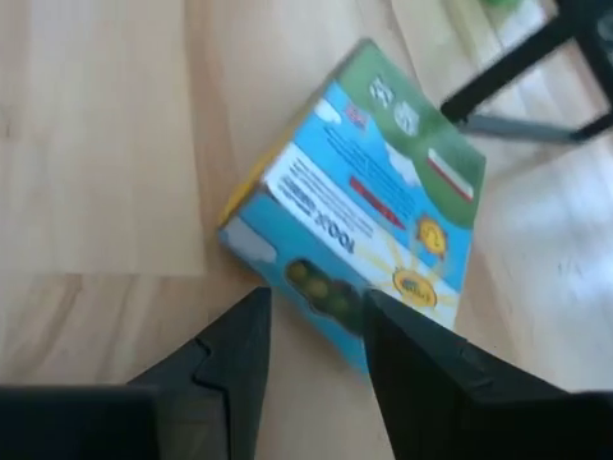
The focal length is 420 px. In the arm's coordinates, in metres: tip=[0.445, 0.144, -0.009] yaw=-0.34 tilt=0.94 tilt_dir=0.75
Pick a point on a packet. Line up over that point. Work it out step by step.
Packet: at (354, 217)
Going straight down, the gripper lands at: (326, 302)
Offset right in the image ≈ 0.000 m
Offset up in the image ≈ 0.019 m
Image right, in the arm's axes = (cos(yaw), sin(yaw)) = (cos(-0.34), sin(-0.34)) = (0.943, -0.333)
Image up, in the arm's axes = (-sin(yaw), cos(yaw)) = (0.333, 0.943)
Move = offset right · image right + offset up · image up = 0.000 · (0.943, -0.333) + 0.019 · (0.333, 0.943) = (0.006, 0.018) m
Target = tip + move = (0.445, 0.144) + (0.006, 0.018) = (0.451, 0.162) m
Length of the move = √(0.006² + 0.018²) = 0.019 m
Lined up already (within 0.02 m)? 0.019 < 0.02, so yes
